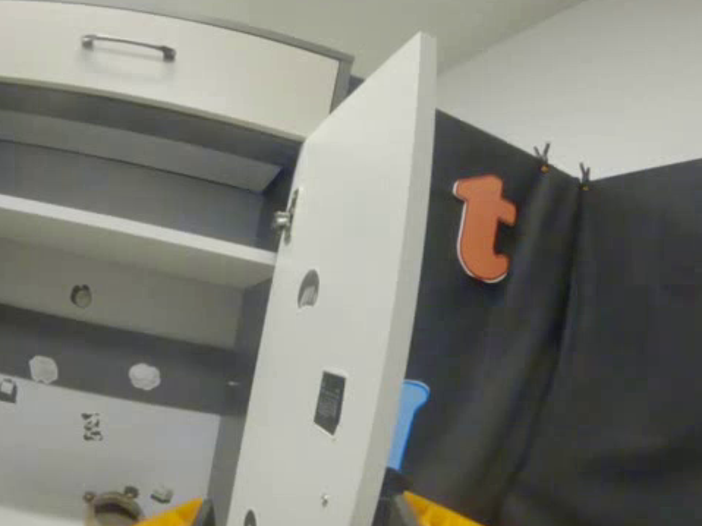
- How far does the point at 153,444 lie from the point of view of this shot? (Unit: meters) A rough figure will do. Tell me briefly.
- From the lens, the point at 153,444 is about 0.66 meters away.
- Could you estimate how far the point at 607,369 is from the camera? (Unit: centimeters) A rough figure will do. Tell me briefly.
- From the lens, the point at 607,369 is about 103 centimeters away.
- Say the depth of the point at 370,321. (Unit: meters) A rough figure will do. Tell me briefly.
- From the lens, the point at 370,321 is about 0.28 meters away.
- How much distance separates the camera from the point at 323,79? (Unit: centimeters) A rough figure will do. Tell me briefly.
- The estimated depth of the point at 323,79 from the camera is 59 centimeters.
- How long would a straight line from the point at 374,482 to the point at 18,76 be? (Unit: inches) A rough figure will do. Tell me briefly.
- A string stretched from the point at 374,482 to the point at 18,76 would measure 24 inches.
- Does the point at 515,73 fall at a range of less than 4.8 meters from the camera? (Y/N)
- Y
